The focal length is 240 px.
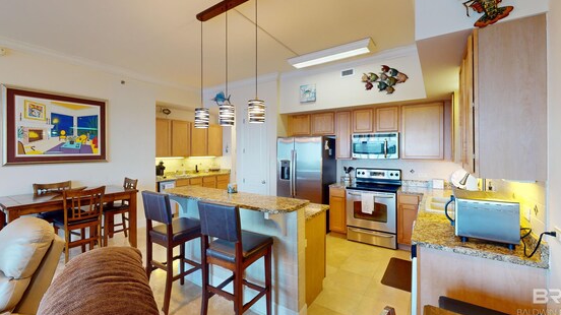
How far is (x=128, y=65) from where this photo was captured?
390 cm

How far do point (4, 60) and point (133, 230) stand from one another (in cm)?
272

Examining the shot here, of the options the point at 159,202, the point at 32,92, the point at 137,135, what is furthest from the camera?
the point at 137,135

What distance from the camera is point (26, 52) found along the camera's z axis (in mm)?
3113

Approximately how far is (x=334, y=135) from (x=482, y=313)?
3118mm

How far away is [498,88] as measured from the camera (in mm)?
1449

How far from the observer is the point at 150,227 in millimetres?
2269

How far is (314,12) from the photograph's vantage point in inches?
96.6

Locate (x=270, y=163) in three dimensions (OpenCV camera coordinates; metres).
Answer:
(-0.18, 0.10, 4.55)

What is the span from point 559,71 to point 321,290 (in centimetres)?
242

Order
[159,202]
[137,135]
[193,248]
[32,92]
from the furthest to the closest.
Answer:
[137,135], [32,92], [193,248], [159,202]

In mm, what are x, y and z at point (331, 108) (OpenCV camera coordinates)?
(846, -823, 4007)

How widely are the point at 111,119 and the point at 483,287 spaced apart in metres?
4.96

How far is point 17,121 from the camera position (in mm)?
3090

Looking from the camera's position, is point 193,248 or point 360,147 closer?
point 193,248

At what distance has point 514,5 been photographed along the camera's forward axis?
1.36m

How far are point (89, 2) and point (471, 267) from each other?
12.2ft

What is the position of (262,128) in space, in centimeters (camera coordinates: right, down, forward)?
(-34, -56, 462)

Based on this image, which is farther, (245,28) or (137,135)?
(137,135)

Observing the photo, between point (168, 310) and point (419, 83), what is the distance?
3.88 metres

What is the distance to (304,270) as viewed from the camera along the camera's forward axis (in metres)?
2.11

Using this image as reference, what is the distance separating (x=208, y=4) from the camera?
7.52 feet

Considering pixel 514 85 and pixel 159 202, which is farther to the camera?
pixel 159 202
